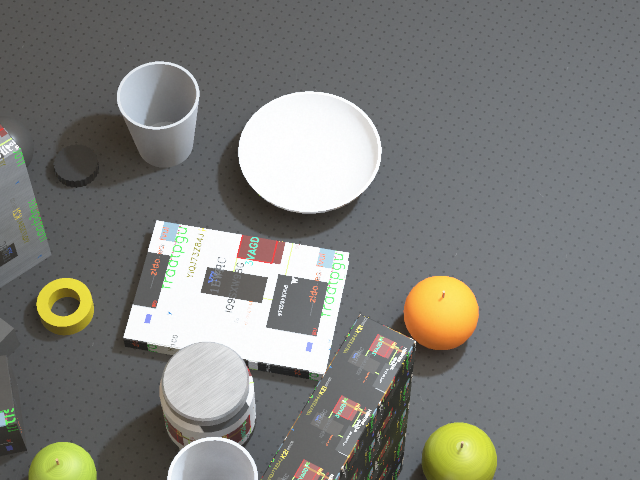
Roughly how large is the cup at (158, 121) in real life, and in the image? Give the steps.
True size ~ 11.1 cm
Edges: (158, 62), (158, 166)
Size in the image = 166 - 62 = 104 px
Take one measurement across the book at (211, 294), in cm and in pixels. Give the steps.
True size ~ 20.2 cm
Edges: (139, 282), (336, 317)
Size in the image = sqrt((336 - 139)**2 + (317 - 282)**2) = 200 px
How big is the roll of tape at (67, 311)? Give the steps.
True size ~ 5.8 cm
Edges: (57, 280), (74, 333)
Size in the image = sqrt((74 - 57)**2 + (333 - 280)**2) = 56 px
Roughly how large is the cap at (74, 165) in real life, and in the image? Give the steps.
True size ~ 4.5 cm
Edges: (55, 171), (97, 160)
Size in the image = sqrt((97 - 55)**2 + (171 - 160)**2) = 43 px
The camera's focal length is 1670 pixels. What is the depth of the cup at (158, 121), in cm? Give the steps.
Depth = focal length * true size / size in the image = 1670 * 11.1 / 104 = 178.2 cm
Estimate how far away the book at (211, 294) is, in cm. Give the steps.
Depth = focal length * true size / size in the image = 1670 * 20.2 / 200 = 168.7 cm
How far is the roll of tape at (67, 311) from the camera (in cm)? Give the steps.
Depth = focal length * true size / size in the image = 1670 * 5.8 / 56 = 173.0 cm
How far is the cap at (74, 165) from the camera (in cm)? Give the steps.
Depth = focal length * true size / size in the image = 1670 * 4.5 / 43 = 174.8 cm
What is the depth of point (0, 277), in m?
1.678
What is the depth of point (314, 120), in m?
1.777
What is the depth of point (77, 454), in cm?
154.6
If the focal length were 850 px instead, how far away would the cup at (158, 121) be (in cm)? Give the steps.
Depth = focal length * true size / size in the image = 850 * 11.1 / 104 = 90.7 cm
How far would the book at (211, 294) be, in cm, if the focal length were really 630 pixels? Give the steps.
Depth = focal length * true size / size in the image = 630 * 20.2 / 200 = 63.6 cm
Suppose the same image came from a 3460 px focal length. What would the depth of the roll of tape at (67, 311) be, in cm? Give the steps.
Depth = focal length * true size / size in the image = 3460 * 5.8 / 56 = 358.4 cm
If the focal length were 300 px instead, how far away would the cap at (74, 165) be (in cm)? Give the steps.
Depth = focal length * true size / size in the image = 300 * 4.5 / 43 = 31.4 cm
